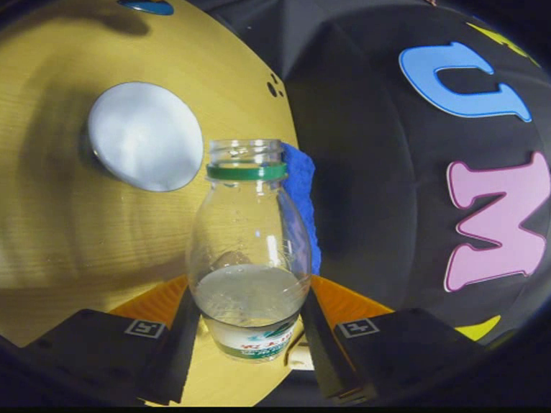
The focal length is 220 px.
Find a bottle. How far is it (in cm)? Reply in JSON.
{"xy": [249, 257], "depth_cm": 9.3}
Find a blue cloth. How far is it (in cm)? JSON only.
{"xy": [301, 168], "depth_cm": 40.8}
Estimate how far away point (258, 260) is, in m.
0.093
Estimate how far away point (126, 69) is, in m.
0.130
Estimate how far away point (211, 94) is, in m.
0.239
